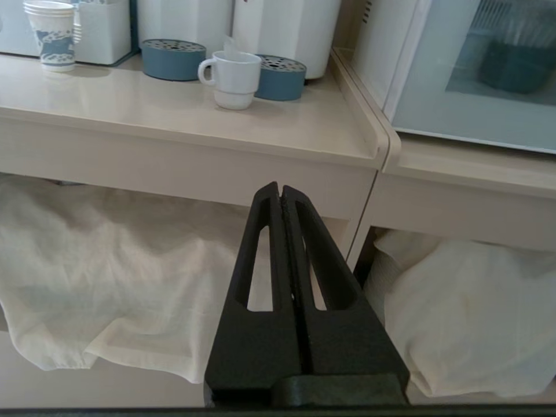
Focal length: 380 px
(1) Estimate how far from the lens pixel (548, 16) is. Give it in m. Leave out the unit.
Solution: 0.499
(2) How far off is pixel (177, 127) from the squat white ceramic cup at (232, 78), in m? Leave out the unit.
Solution: 0.117
(3) Distance between the tabletop at (120, 110) and pixel (464, 231) please
Give it in m. Leave out the unit.
Solution: 0.526
(4) For my depth test, please say which of pixel (493, 322) and pixel (177, 127) is the farther object.
Solution: pixel (493, 322)
(5) Please tell me the depth of the squat white ceramic cup at (232, 78) as seen from the camera. Give it in m. Leave out the unit.
Solution: 0.546
(6) How far from the camera would you say the tabletop at (120, 110) is, in m? Leave out the unit.
Solution: 0.514
(7) Between pixel (255, 146) and pixel (464, 231), what's closest to the camera?
Solution: pixel (255, 146)
